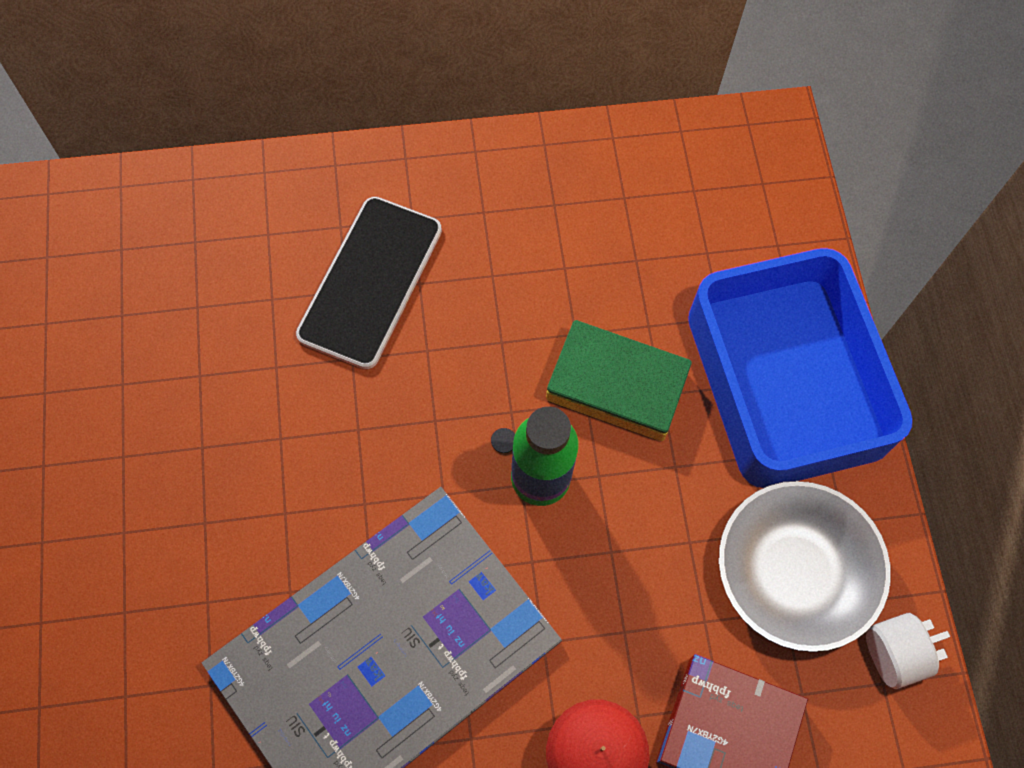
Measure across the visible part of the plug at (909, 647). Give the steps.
Actual size ≈ 5.4 cm
Endpoints: (874, 660), (948, 634)
Apparent size = √((948 - 874)² + (660 - 634)²) = 78 px
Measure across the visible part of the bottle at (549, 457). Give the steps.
Actual size ≈ 4.3 cm
Endpoints: (513, 450), (574, 462)
Apparent size = √((574 - 513)² + (462 - 450)²) = 62 px
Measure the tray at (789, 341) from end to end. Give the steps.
Actual size ≈ 17.1 cm
Endpoints: (762, 261), (835, 471)
Apparent size = √((835 - 762)² + (471 - 261)²) = 222 px
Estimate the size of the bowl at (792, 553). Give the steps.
Actual size ≈ 12.3 cm
Endpoints: (742, 503), (867, 628)
Apparent size = √((867 - 742)² + (628 - 503)²) = 177 px
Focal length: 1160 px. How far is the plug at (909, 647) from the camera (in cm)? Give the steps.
Depth = focal length · actual size / apparent size = 1160 · 5.4 / 78 = 80.3 cm
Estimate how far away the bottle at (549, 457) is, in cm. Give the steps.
Depth = focal length · actual size / apparent size = 1160 · 4.3 / 62 = 80.5 cm
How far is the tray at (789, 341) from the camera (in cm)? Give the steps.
Depth = focal length · actual size / apparent size = 1160 · 17.1 / 222 = 89.4 cm
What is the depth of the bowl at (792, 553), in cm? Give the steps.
Depth = focal length · actual size / apparent size = 1160 · 12.3 / 177 = 80.6 cm
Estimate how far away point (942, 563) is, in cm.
154.0
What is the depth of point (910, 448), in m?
1.60
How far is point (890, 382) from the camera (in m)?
0.87
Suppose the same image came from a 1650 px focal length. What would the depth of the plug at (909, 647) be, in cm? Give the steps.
Depth = focal length · actual size / apparent size = 1650 · 5.4 / 78 = 114.2 cm
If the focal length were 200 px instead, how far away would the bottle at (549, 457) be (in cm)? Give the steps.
Depth = focal length · actual size / apparent size = 200 · 4.3 / 62 = 13.9 cm
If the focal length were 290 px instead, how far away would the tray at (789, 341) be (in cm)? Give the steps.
Depth = focal length · actual size / apparent size = 290 · 17.1 / 222 = 22.3 cm
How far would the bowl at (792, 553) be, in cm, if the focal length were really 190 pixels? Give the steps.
Depth = focal length · actual size / apparent size = 190 · 12.3 / 177 = 13.2 cm
